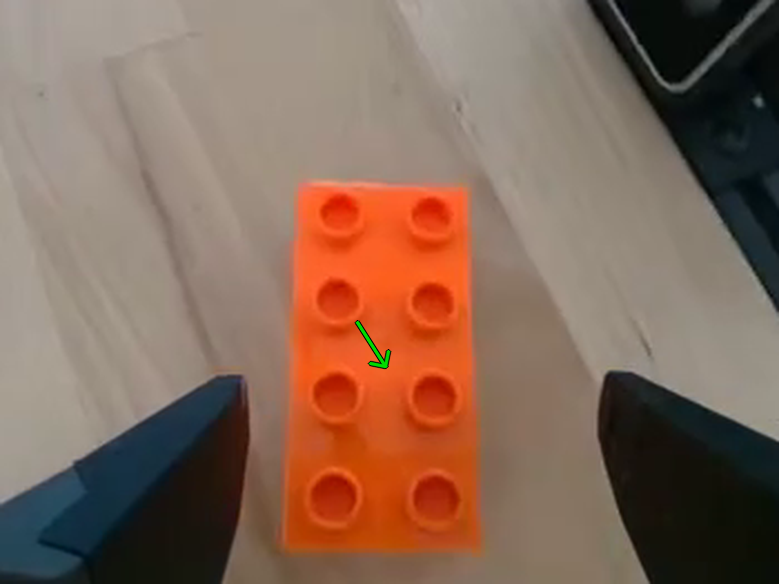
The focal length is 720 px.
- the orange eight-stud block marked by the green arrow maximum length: 62 mm
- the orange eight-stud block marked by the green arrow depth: 121 mm
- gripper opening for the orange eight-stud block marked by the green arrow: 31 mm
